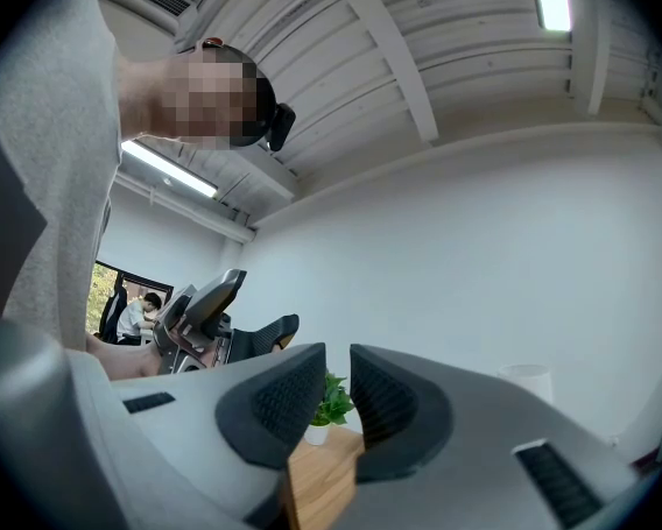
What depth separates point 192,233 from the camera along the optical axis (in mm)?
2618

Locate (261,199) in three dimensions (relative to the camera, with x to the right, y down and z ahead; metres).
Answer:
(-1.115, -1.044, 2.620)

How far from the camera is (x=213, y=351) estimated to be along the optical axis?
0.212 m

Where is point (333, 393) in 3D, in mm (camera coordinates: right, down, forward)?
(10, 475, 573)

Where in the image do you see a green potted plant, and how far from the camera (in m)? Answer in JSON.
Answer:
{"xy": [330, 407], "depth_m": 0.533}

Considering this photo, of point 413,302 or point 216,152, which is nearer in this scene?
point 413,302

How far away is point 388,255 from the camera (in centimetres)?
128.7

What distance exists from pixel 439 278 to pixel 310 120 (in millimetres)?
1752

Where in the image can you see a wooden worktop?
(322, 481)

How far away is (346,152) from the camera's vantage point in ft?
5.618

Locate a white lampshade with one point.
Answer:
(525,379)

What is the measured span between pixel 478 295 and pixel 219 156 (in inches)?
114.45

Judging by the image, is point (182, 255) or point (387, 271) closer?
point (387, 271)

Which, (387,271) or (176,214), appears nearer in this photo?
(387,271)

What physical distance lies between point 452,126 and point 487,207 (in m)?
0.782

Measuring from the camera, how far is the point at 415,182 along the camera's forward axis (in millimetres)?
1298

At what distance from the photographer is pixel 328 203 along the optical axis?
1.859m

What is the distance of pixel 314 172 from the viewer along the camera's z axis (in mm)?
2020

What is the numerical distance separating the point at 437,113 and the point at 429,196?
0.794 metres

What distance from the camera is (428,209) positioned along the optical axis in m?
1.180
